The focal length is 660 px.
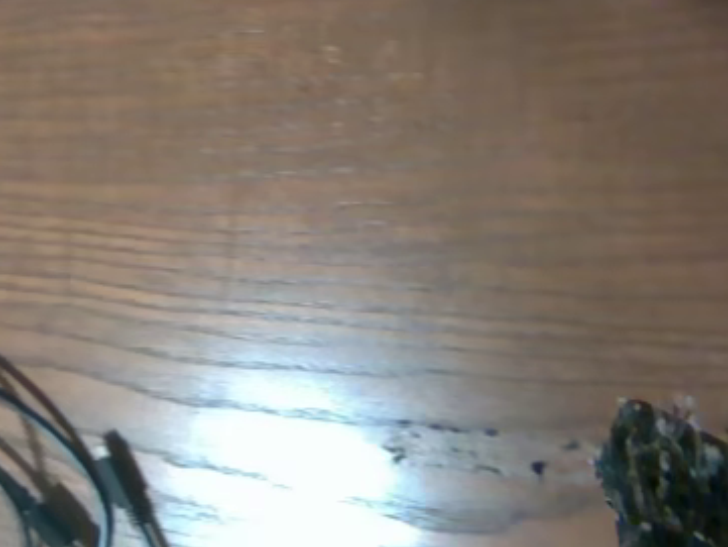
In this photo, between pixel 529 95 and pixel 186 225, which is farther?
pixel 186 225

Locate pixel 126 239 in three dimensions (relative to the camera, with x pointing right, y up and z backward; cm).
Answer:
(-9.0, 1.3, -23.7)

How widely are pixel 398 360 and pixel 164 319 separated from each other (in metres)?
0.087

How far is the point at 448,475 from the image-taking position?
9.19 inches

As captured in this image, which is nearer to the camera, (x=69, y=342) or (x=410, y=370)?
(x=410, y=370)

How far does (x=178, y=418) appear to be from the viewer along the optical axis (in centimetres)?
24.7

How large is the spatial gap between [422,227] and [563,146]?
48 millimetres

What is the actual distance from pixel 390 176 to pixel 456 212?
24mm

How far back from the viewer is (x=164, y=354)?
0.243 metres

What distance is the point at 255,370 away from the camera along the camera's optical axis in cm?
23.8

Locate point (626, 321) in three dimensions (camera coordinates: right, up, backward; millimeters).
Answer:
(78, -14, -214)

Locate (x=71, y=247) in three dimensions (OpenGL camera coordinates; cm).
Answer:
(-11.4, 1.0, -24.1)

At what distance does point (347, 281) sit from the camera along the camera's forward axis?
22.6 centimetres

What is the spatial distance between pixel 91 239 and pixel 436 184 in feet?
0.426

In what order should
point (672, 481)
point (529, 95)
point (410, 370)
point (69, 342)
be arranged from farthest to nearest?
1. point (69, 342)
2. point (410, 370)
3. point (529, 95)
4. point (672, 481)

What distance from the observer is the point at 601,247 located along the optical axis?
211mm

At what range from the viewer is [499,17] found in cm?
20.2

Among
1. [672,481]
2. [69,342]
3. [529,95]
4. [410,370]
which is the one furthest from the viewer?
[69,342]

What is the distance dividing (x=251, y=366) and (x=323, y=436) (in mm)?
36

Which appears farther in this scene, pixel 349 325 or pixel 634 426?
pixel 349 325

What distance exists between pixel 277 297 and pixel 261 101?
0.224ft

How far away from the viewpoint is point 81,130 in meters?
0.231

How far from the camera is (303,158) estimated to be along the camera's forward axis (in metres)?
0.220
